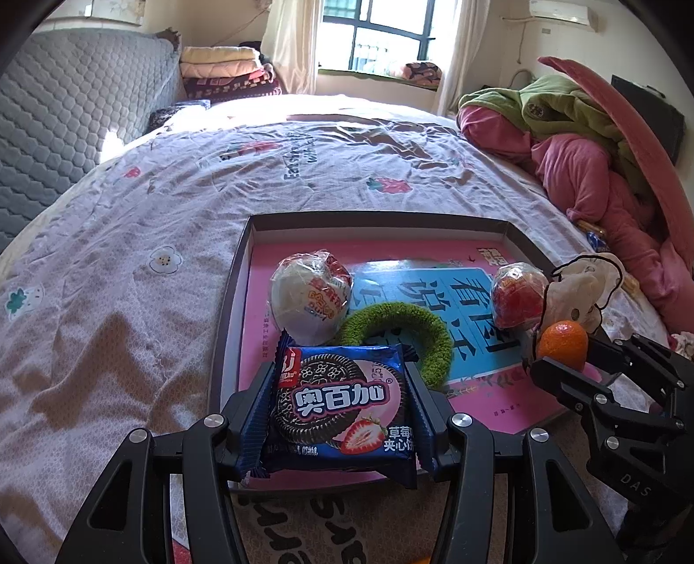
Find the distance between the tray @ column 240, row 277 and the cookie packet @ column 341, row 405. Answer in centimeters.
13.9 cm.
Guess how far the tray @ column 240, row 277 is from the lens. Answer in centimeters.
19.5 cm.
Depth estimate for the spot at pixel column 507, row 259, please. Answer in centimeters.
27.4 cm.
